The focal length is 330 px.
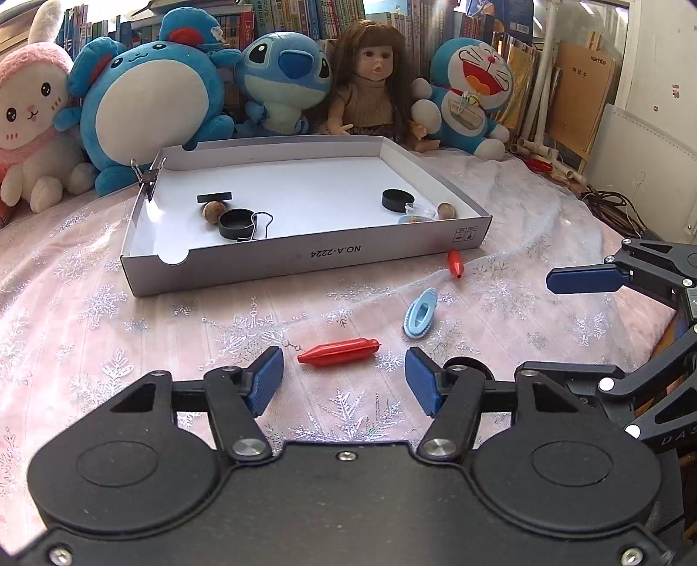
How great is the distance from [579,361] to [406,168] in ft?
0.97

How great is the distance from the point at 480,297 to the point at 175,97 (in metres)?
0.38

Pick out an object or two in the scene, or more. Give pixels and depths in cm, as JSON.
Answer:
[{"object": "pale blue clip", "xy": [421, 312], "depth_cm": 20.3}, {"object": "shorter red float", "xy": [454, 262], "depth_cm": 23.9}, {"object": "snowflake cloth", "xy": [90, 303], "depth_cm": 17.7}, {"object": "long red float", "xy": [338, 349], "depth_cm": 17.0}, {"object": "white box", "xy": [305, 257], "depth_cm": 22.0}]

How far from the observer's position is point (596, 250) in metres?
0.31

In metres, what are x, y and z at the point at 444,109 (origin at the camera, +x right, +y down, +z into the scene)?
(0.174, -0.293, 0.504)

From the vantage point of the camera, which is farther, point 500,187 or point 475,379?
point 500,187

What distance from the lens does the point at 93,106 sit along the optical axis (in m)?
0.26

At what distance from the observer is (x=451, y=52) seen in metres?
0.46

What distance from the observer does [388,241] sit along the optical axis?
239 mm

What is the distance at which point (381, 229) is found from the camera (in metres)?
0.23

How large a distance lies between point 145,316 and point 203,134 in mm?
272

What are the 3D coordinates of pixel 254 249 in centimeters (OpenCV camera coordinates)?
(-5.9, -1.6, 20.0)

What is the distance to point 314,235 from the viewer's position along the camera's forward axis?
0.21 metres

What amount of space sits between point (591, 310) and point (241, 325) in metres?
0.28

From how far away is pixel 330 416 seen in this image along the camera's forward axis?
0.15 m

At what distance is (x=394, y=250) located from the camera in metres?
0.25

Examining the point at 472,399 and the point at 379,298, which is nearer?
the point at 472,399
